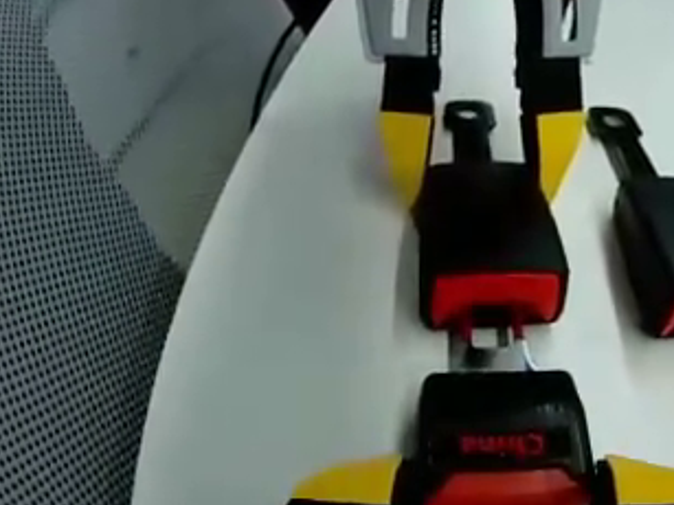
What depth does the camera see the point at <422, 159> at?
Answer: 188 mm
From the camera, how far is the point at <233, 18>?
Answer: 321 mm
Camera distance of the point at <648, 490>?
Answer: 70 mm
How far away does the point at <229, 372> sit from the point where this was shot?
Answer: 175 mm
